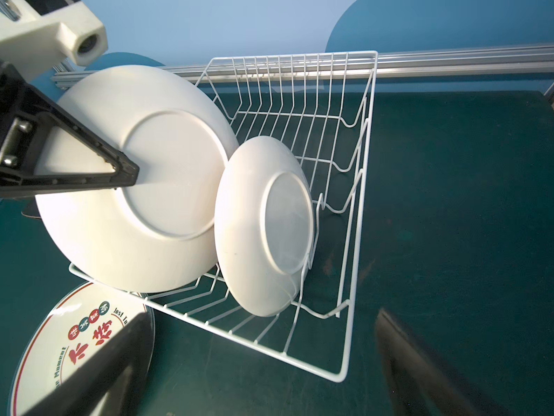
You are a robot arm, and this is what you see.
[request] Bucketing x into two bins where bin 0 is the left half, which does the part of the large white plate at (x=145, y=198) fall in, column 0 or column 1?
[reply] column 0
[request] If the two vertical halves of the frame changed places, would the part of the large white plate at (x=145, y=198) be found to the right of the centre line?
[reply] yes
